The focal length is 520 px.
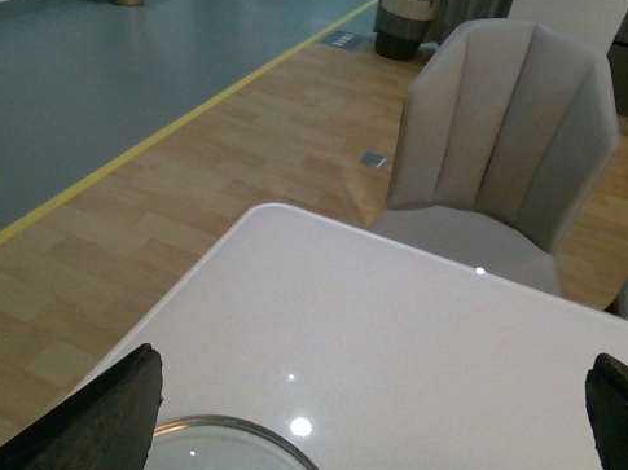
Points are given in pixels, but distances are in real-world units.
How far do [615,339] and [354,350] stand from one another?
34.2 centimetres

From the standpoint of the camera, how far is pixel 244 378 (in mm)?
534

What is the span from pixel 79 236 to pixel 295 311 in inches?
58.55

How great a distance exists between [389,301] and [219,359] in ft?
0.745

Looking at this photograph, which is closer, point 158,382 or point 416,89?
point 158,382

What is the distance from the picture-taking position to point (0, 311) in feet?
5.055

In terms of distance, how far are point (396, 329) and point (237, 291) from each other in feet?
0.653

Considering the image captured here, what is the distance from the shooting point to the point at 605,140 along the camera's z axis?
1100 mm

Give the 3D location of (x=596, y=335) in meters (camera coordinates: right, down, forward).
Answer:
(0.359, 0.128, 0.641)

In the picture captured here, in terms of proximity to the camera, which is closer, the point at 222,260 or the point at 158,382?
the point at 158,382

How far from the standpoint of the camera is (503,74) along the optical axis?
1.219 metres

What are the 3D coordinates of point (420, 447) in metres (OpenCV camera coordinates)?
(0.103, 0.206, 0.490)

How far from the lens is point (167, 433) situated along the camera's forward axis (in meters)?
0.471

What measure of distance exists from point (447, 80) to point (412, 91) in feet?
0.280

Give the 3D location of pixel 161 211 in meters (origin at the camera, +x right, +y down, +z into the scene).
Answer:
(-0.599, -0.090, 2.042)

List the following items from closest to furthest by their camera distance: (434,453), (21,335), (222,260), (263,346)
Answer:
1. (434,453)
2. (263,346)
3. (222,260)
4. (21,335)

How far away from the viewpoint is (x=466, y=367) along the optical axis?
22.81 inches

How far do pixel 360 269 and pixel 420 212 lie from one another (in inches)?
28.20

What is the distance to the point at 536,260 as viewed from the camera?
1249mm

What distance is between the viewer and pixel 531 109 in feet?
4.009

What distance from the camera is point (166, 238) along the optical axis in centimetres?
190.9

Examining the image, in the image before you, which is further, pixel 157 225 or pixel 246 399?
pixel 157 225

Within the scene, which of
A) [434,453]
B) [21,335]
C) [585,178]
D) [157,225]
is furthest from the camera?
[157,225]
